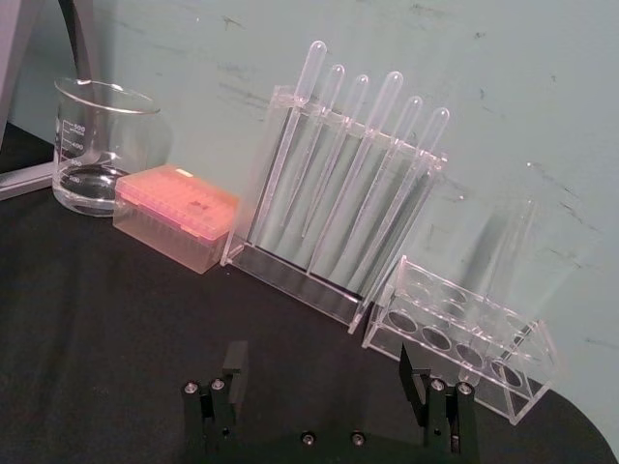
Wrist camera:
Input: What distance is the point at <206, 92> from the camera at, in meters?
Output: Approximately 0.410 meters.
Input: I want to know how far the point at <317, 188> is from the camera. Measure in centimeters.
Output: Approximately 40.7 centimeters.
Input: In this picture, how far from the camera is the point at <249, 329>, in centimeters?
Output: Approximately 33.2 centimeters.
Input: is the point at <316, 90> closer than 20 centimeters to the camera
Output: No.
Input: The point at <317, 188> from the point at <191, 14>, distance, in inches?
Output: Approximately 8.7 inches.
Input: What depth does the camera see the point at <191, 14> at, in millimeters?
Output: Approximately 385 millimeters.
